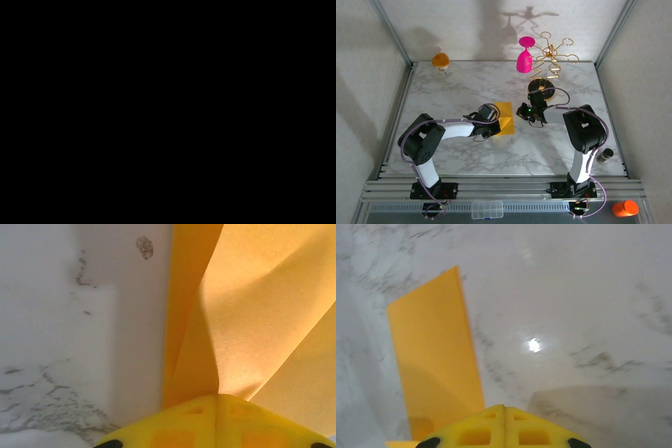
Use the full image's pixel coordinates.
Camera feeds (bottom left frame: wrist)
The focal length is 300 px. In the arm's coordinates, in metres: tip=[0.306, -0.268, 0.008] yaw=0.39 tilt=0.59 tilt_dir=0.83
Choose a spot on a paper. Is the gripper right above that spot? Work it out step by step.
Paper: at (290, 282)
Going straight down, the gripper lands at: (215, 410)
Gap right in the picture ~ 0.025 m
Gap up in the picture ~ 0.040 m
Picture right, in the arm's axes = (cos(yaw), sin(yaw)) = (cos(0.39), sin(0.39)) = (0.925, 0.380)
Picture up, in the arm's axes = (-sin(yaw), cos(yaw)) = (-0.380, 0.925)
Move = gap right * picture right + gap up * picture up = 0.025 * (0.925, 0.380) + 0.040 * (-0.380, 0.925) = (0.008, 0.047) m
Target = tip + move = (0.306, -0.268) + (0.008, 0.047) = (0.314, -0.221) m
Length of the move = sqrt(0.008**2 + 0.047**2) = 0.048 m
Lined up (within 0.02 m)? 0.048 >= 0.02, so no
